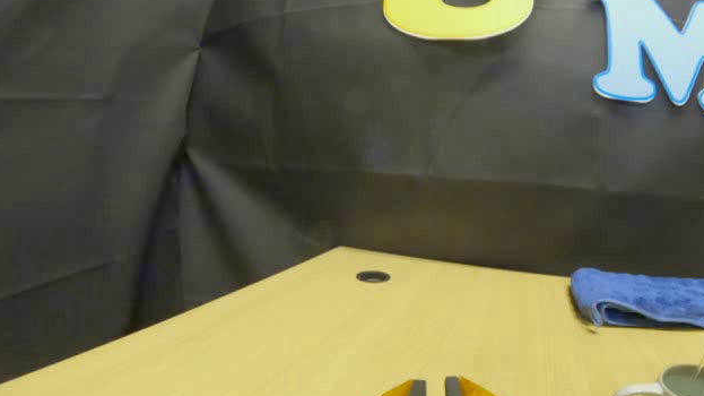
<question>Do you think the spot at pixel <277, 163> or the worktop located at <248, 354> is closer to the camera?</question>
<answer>The worktop located at <248, 354> is closer to the camera.</answer>
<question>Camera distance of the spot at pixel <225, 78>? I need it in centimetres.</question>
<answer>That's 84.0 centimetres.</answer>
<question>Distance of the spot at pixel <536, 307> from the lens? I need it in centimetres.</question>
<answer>Approximately 48.7 centimetres.</answer>
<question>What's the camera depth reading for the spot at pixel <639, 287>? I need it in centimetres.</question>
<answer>I'd estimate 43.9 centimetres.</answer>
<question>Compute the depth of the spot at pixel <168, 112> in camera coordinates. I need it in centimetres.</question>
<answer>81.0 centimetres from the camera.</answer>
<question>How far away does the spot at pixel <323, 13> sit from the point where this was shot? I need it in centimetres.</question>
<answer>Its depth is about 74.8 centimetres.</answer>
